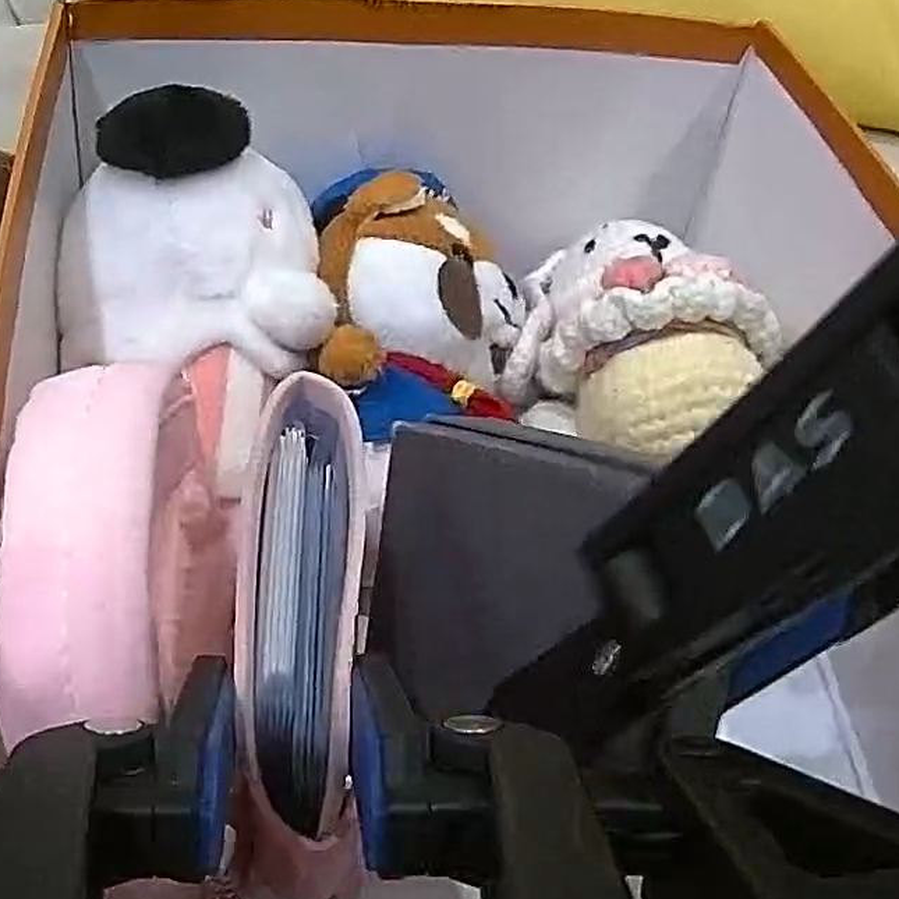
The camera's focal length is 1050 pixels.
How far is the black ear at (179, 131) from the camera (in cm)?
25.9
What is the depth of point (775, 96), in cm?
26.9
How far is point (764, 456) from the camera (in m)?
0.103
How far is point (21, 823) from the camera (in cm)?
8.1
